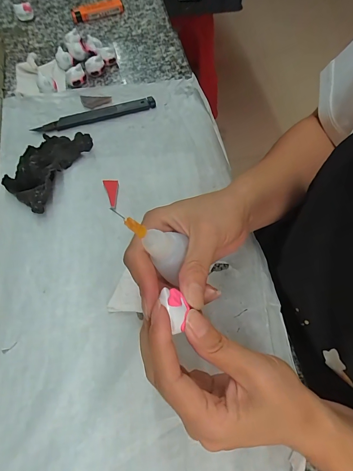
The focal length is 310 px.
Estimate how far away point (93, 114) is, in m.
0.367
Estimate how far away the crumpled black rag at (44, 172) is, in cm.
33.1
